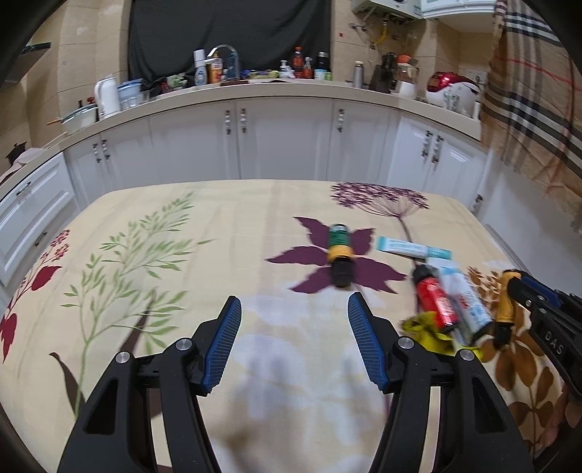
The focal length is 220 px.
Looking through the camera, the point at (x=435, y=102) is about 750 millimetres away.
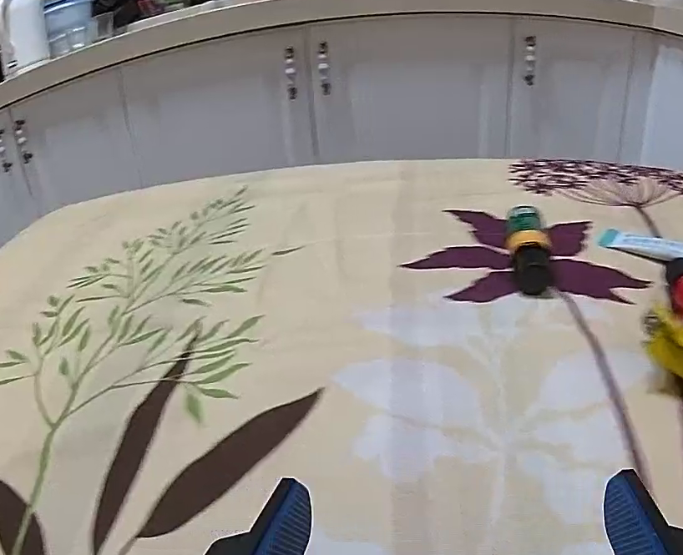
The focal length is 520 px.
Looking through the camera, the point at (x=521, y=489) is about 153 millimetres away.
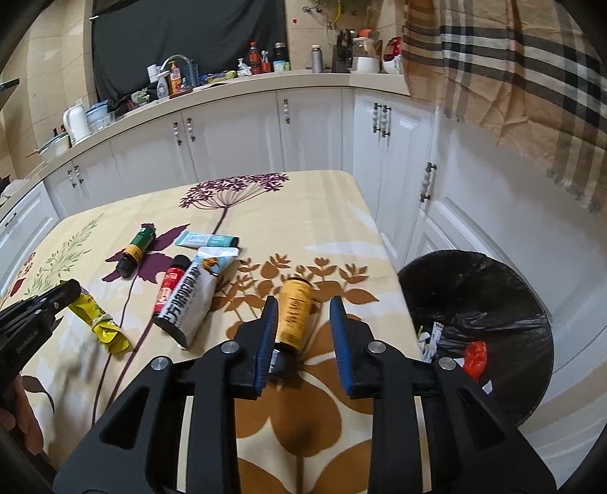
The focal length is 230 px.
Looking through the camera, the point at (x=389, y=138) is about 711 millimetres away.
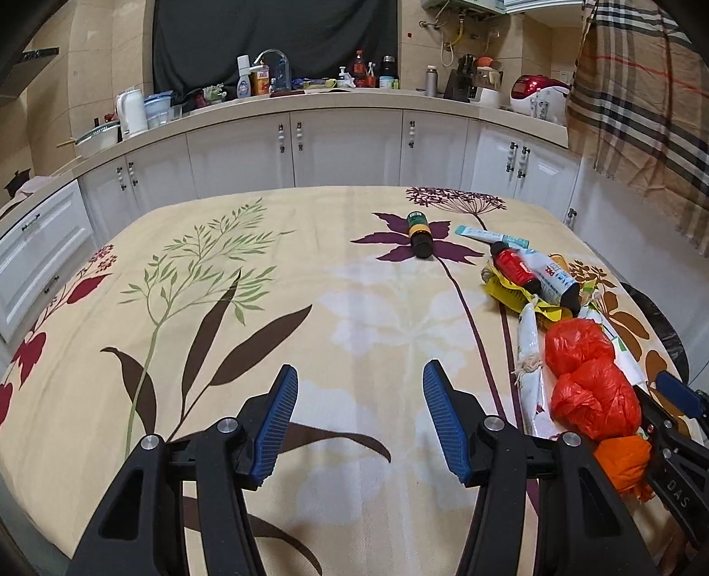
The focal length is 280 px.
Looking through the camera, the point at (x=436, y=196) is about 397 millimetres away.
